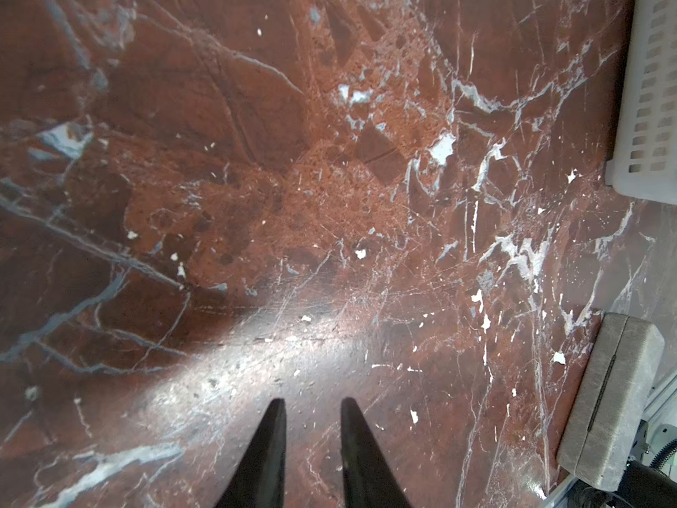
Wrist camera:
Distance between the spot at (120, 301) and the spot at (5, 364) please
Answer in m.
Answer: 0.036
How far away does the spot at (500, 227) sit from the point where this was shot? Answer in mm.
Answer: 213
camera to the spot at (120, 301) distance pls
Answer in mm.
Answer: 96
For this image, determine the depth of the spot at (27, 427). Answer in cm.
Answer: 8.7
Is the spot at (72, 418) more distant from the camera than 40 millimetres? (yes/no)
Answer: Yes
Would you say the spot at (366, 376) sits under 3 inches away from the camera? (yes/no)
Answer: No
